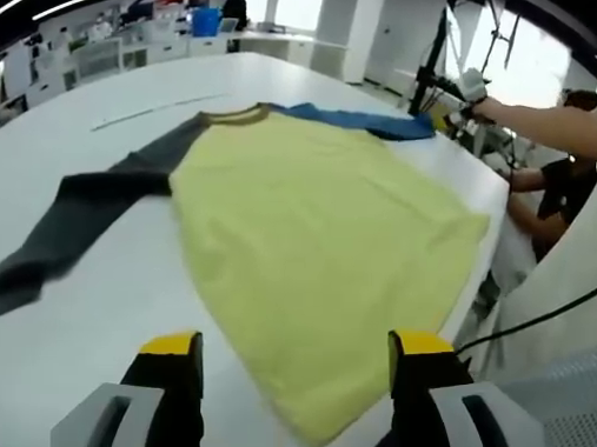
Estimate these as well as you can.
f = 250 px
The blue sleeve @ (367, 122) appears at a camera distance of 462 mm.
From point (373, 29) to the blue sleeve @ (367, 122) it is 4501 mm.
The distance from the camera to point (338, 141) comes out to 368 mm.
From where the picture was taken, point (364, 246) is about 233 mm away.
By my estimate, point (259, 295) is 180 mm from the camera.
Of the pair point (217, 145) and point (431, 325), the one farther out is point (217, 145).
Comparing point (320, 425) and point (373, 29), the smaller distance from the camera belongs to point (320, 425).
The distance from point (217, 145) to point (338, 141) is 180 mm.
